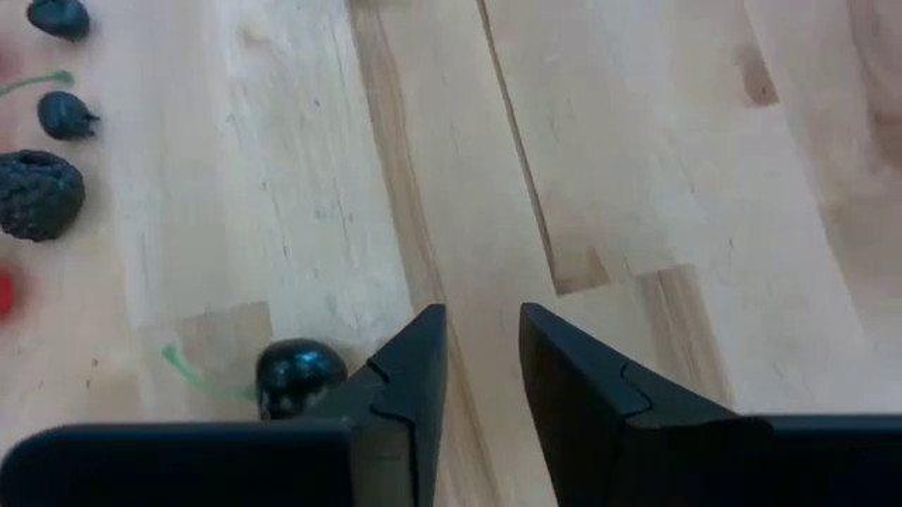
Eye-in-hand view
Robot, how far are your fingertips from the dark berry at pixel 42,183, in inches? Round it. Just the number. 5
